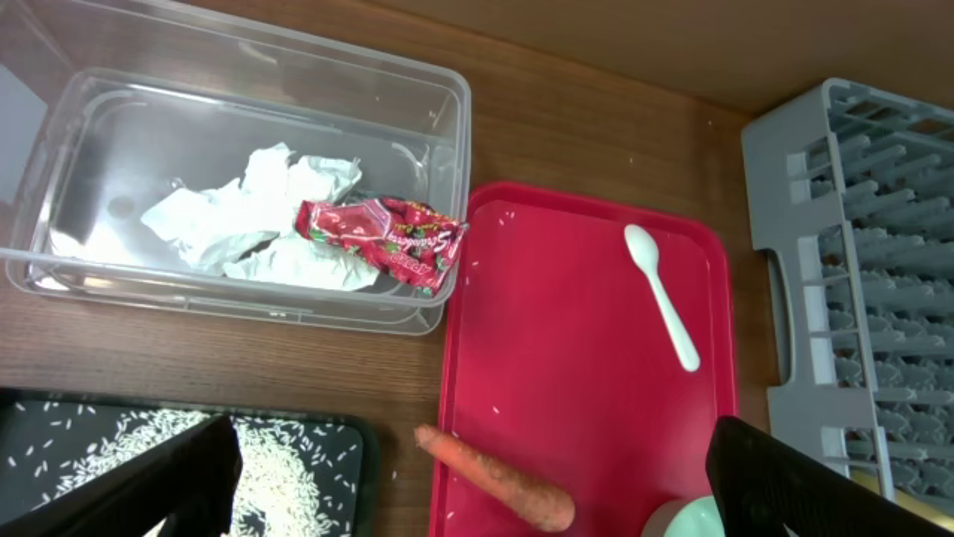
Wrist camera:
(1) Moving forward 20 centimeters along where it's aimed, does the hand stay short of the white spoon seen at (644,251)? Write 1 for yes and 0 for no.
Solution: 1
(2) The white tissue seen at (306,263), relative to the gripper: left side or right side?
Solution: left
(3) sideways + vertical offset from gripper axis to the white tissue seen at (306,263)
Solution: left: 0.136 meters and down: 0.092 meters
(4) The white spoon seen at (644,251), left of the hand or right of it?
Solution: right
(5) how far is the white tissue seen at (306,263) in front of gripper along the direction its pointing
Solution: 0.275 meters
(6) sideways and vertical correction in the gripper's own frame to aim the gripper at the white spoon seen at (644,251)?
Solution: right: 0.169 meters and down: 0.127 meters
